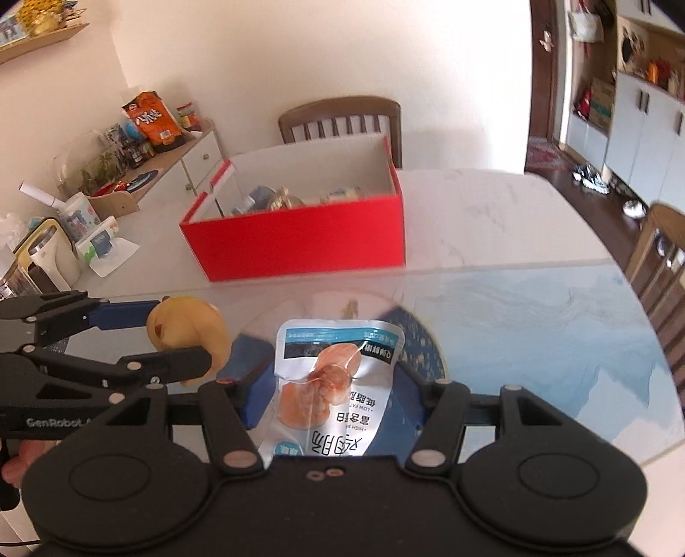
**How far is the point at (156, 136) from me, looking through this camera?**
93.7 centimetres or so.

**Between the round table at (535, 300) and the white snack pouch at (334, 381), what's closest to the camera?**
The nearer one is the white snack pouch.

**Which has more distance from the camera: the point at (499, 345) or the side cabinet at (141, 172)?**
That's the side cabinet at (141, 172).

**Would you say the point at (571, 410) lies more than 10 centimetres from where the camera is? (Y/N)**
Y

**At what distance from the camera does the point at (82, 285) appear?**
Depth: 52.2 centimetres.

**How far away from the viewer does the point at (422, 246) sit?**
The point at (422, 246) sits about 42.9 centimetres away.

